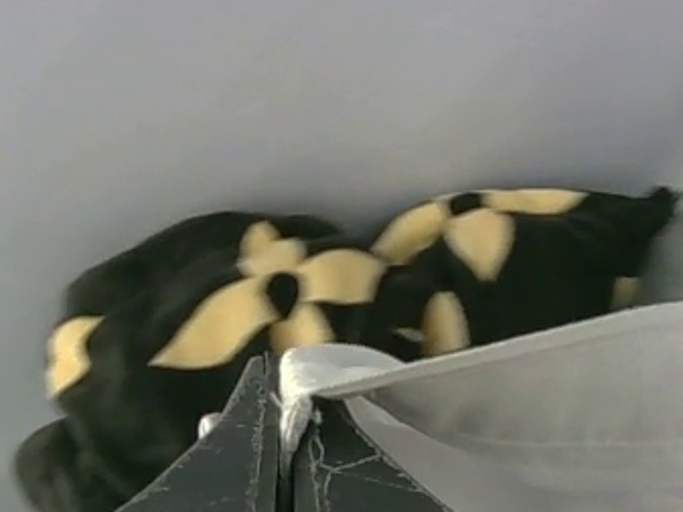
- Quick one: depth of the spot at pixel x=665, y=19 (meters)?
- 0.582 meters.
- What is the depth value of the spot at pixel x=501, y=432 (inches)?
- 6.1 inches.
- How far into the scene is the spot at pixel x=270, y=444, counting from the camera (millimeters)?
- 99 millimeters.
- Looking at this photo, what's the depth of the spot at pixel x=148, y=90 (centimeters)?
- 50.0 centimeters.
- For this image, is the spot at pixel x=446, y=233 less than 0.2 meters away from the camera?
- No.
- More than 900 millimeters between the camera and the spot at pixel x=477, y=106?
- No.
